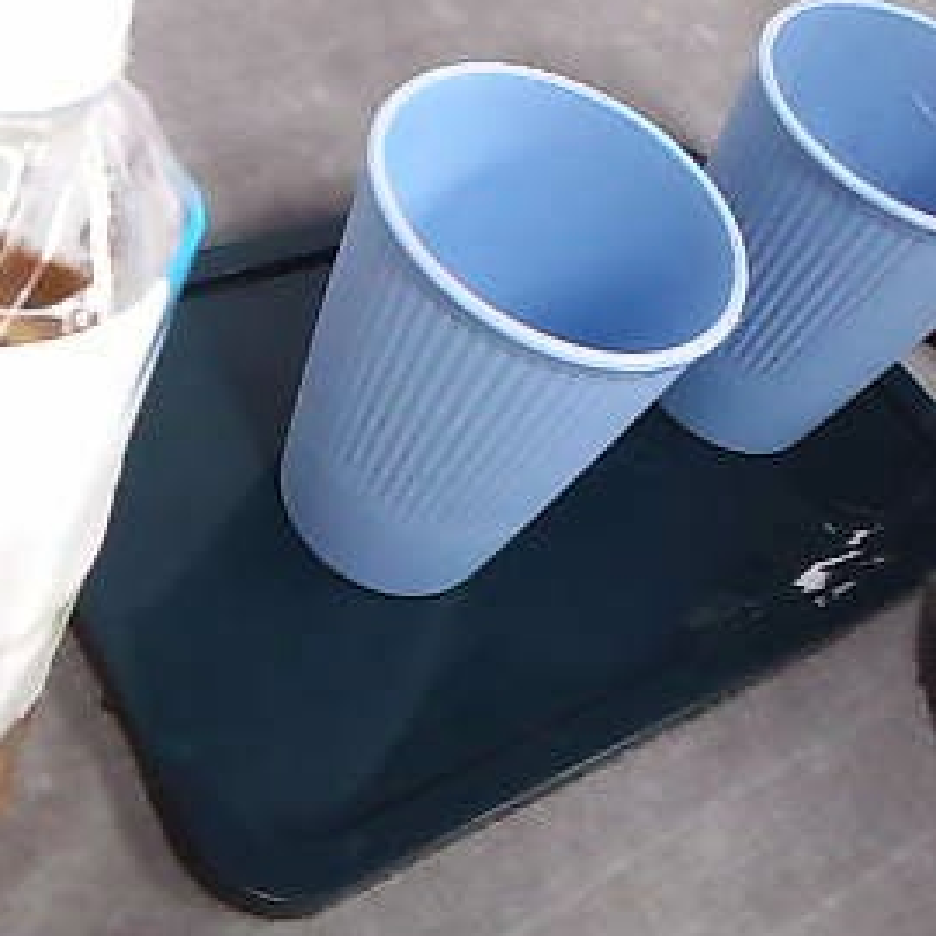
Input: The blue cup at (542, 261) — how wide is it in reality?
a. 15.8 centimeters
b. 7.2 centimeters
Output: b
Input: What is the real-world size of the blue cup at (542, 261) at its longest?
a. 18.0 centimeters
b. 11.9 centimeters
Output: b
Input: Please tell me the depth of the blue cup at (542, 261) as seen from the camera.
a. 37.0 centimeters
b. 18.1 centimeters
Output: a
